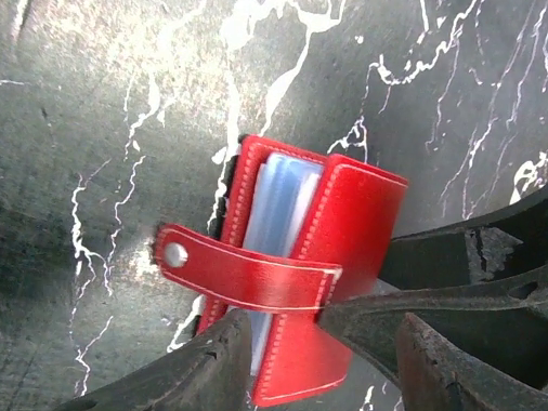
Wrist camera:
### Is the gripper pointing at the red card holder seen at x=288, y=286 tightly enough, meaning within 0.008 m? Answer yes or no.
no

### How much more must the gripper move forward for its fingers to be level with the red card holder seen at x=288, y=286?
0.025 m

